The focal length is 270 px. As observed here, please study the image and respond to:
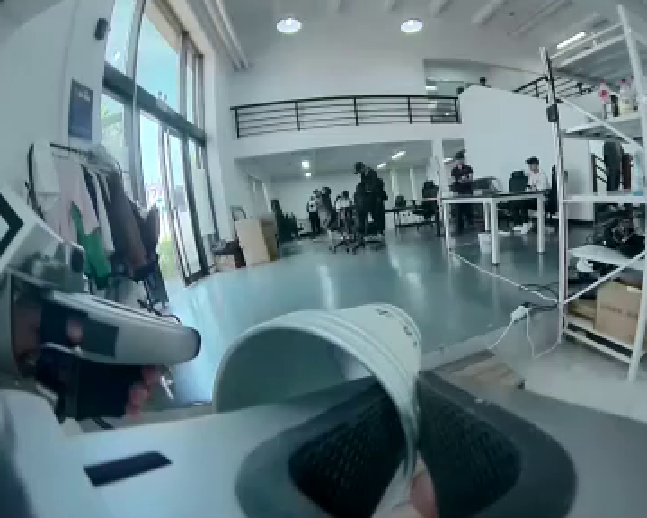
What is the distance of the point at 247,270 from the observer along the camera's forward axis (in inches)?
181.09

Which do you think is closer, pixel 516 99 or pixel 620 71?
pixel 620 71

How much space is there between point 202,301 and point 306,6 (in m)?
6.002

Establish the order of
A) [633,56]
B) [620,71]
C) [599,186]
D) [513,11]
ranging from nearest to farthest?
[633,56]
[620,71]
[599,186]
[513,11]

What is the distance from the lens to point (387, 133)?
5942 mm

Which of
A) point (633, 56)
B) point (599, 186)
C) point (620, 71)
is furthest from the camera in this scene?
point (599, 186)

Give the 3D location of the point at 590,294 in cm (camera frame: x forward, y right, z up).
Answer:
(122.1, 172.3, -27.1)

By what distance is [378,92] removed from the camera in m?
5.676

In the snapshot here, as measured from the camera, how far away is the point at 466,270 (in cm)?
244.5

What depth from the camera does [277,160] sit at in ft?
20.792

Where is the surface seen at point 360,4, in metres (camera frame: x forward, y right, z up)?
(4.661, 0.395, 5.615)

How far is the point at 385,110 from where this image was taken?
5822mm

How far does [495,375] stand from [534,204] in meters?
3.859

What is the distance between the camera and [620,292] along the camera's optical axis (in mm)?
873

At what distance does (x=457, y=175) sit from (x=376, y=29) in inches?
163.28

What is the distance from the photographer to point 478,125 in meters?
5.170

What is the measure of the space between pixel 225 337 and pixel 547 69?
288.2 centimetres

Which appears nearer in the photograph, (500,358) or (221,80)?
(500,358)

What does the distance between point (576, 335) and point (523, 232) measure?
9.834 feet

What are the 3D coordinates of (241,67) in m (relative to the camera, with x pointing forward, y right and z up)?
(5.642, -2.132, 4.286)

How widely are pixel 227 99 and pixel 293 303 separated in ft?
17.529

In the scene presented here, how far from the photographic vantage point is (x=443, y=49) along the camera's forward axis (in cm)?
517.5

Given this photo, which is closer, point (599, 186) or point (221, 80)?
point (599, 186)
